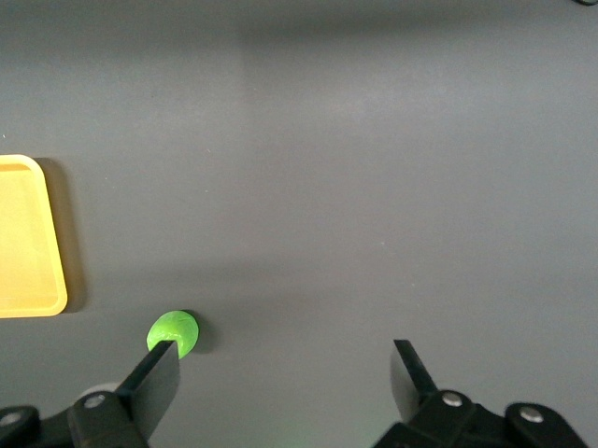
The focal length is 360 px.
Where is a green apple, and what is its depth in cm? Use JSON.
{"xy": [173, 330], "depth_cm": 55.9}
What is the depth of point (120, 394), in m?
0.117
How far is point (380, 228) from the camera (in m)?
0.574
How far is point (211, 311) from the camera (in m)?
0.614
